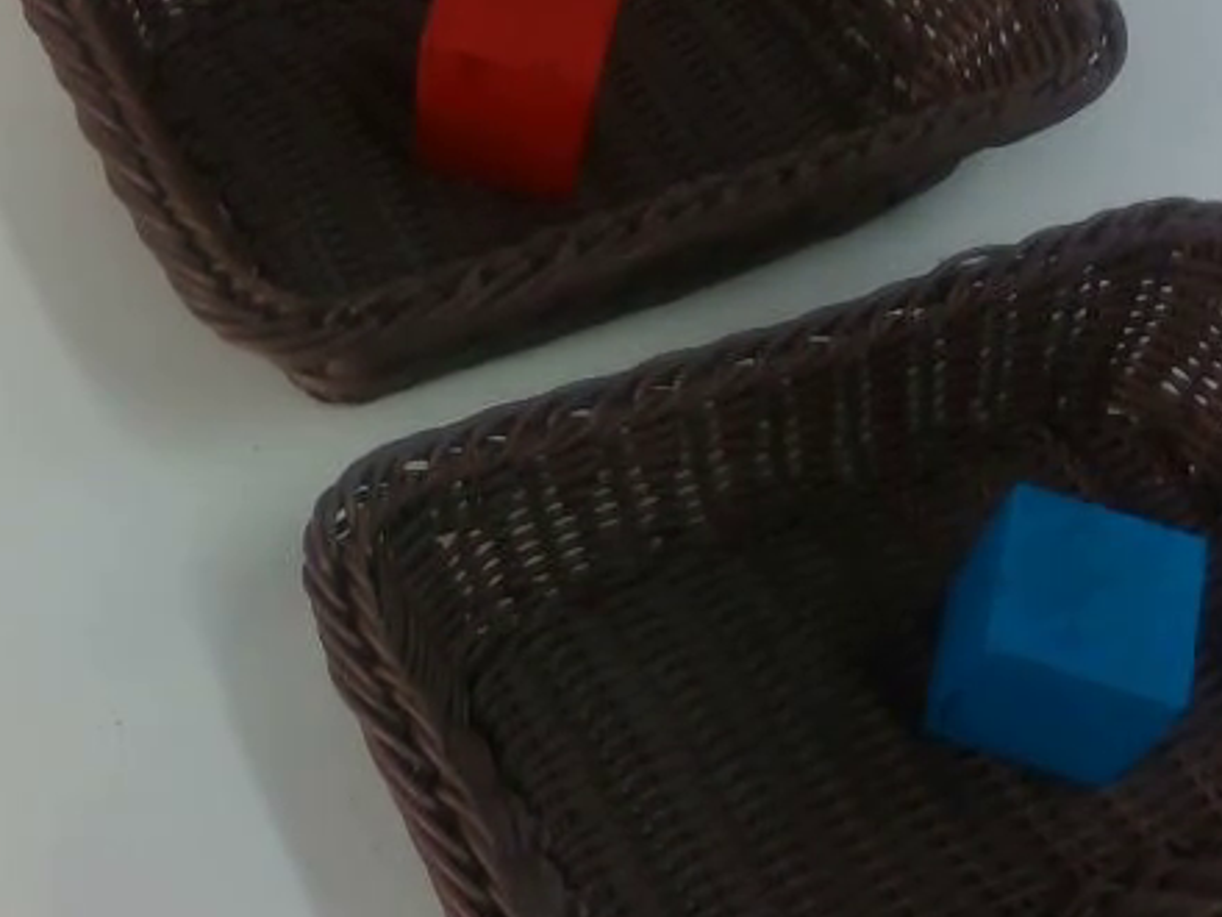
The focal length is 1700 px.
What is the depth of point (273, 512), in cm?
47.0
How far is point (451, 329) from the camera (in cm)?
42.8
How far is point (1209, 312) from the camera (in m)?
0.477
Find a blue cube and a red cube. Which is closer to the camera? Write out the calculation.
Blue cube: at (1073, 612), depth ≈ 40.6 cm
Red cube: at (517, 37), depth ≈ 47.1 cm
Depths: 40.6 < 47.1
Closer to the camera: blue cube
